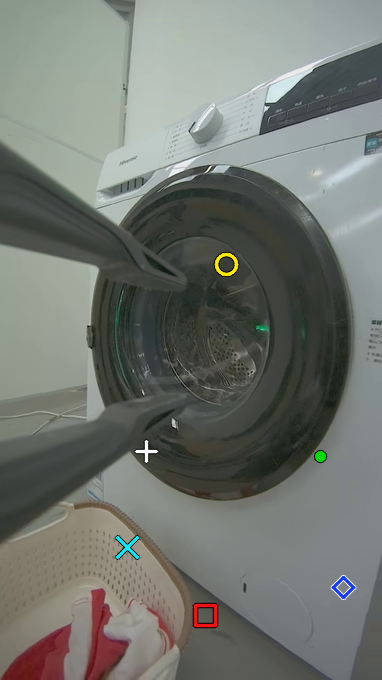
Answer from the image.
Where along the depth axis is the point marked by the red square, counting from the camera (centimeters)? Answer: 43.3 centimeters
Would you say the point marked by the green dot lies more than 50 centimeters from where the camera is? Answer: No
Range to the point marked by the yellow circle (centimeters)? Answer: 40.3 centimeters
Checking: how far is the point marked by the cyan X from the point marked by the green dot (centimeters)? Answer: 36.3 centimeters
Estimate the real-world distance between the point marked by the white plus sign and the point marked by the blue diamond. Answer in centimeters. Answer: 34.0 centimeters
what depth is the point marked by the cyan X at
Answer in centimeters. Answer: 44.3 centimeters
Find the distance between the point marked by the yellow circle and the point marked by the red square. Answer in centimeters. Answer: 59.4 centimeters
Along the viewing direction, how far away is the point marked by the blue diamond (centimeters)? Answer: 33.6 centimeters
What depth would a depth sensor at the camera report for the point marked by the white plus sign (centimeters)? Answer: 46.0 centimeters
